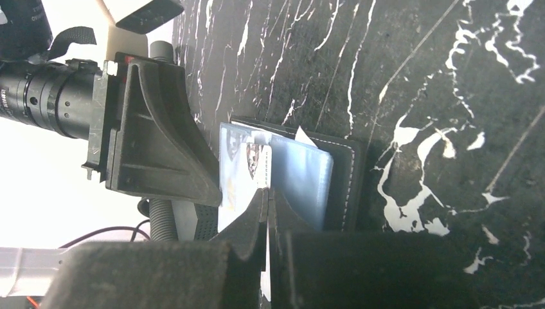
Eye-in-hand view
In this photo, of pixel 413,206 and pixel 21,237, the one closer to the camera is pixel 413,206.
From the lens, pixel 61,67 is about 21.5 centimeters away.
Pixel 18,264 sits 36.7 centimeters from the camera.
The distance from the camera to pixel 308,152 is 13.5 centimeters.
